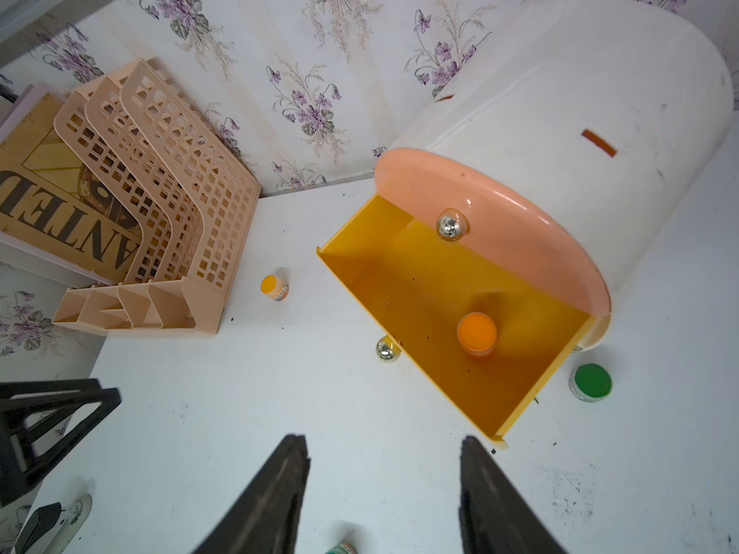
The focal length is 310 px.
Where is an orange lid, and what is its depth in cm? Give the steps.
Location: (476, 329)
Edges: (477, 312), (477, 353)
Span in pixels = 353 − 312 = 41 px
Real span ≈ 3.3 cm
Distance from the camera = focal length × real span / span in pixels = 310 × 3.3 / 41 = 25.0 cm
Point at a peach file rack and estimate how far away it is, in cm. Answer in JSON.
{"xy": [184, 168], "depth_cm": 51.4}
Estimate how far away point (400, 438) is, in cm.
37.9
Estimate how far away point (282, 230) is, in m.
0.605
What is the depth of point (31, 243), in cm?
46.4
